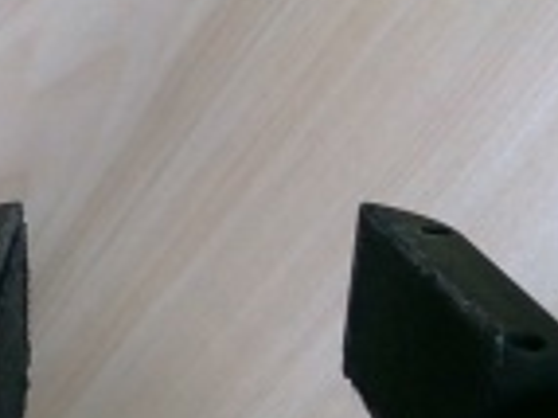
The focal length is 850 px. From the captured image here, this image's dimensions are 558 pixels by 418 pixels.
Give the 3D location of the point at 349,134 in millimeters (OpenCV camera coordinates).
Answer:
(17, -19, 229)

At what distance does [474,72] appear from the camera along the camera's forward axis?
0.765ft

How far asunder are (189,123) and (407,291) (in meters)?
0.140

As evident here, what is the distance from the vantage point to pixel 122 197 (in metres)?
0.222

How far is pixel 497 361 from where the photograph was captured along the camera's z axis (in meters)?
0.076

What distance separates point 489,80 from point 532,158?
2.3 cm

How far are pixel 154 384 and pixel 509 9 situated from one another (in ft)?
0.441

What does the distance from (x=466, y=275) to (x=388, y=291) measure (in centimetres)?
1.0

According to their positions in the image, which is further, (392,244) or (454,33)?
(454,33)

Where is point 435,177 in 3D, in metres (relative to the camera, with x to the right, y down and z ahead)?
(0.039, -0.008, 0.233)

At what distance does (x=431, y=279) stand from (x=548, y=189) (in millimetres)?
158

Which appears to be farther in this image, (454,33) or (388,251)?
(454,33)

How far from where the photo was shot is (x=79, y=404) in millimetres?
222

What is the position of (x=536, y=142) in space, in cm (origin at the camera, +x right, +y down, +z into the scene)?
(6.5, -1.7, 23.6)

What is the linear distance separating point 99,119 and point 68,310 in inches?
2.04

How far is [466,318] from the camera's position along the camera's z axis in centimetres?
8.1

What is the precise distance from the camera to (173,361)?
225 mm

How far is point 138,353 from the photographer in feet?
0.733

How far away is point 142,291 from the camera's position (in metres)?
0.223

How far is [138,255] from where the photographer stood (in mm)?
223

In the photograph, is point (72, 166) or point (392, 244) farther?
point (72, 166)
